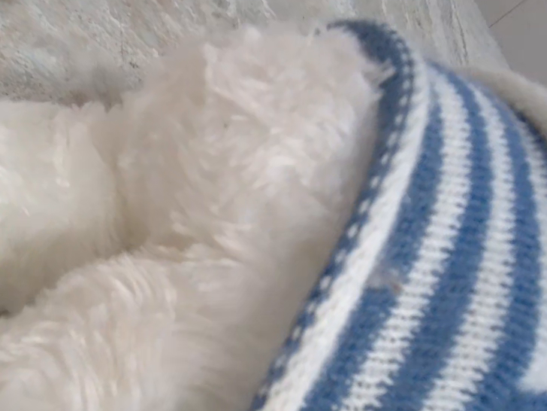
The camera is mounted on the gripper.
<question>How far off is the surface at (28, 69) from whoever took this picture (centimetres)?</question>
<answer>Its depth is about 22.3 centimetres.</answer>
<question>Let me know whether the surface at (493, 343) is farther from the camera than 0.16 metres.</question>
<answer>no</answer>
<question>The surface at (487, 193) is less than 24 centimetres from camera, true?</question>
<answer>yes</answer>
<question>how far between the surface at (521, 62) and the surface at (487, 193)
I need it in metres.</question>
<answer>Roughly 0.653 metres.</answer>
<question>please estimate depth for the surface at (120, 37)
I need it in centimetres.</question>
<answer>Estimated at 27.3 centimetres.</answer>
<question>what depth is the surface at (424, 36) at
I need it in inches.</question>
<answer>Depth: 21.3 inches.</answer>
